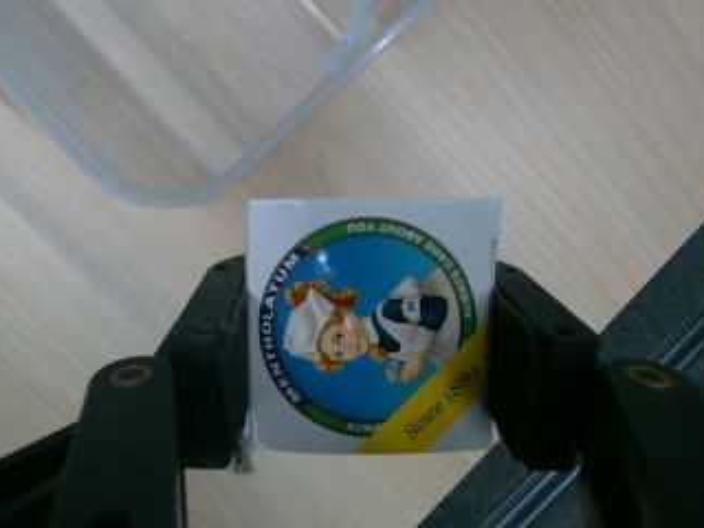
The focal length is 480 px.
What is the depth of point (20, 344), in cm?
25.4
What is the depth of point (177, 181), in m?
0.260
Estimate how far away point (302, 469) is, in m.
0.284
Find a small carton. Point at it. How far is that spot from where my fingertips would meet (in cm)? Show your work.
Where the fingertips would meet: at (358, 291), depth ≈ 11.2 cm
Small carton: at (370, 269), depth ≈ 8.6 cm
Forward = object depth − fingertip depth = 8.6 − 11.2 = -2.6 cm
Right of the fingertips ≈ 0.0 cm
Down from the fingertips ≈ -0.5 cm
Total distance = √(forward² + right² + down²) = √((-2.6)² + 0.0² + (-0.5)²) = 2.6 cm
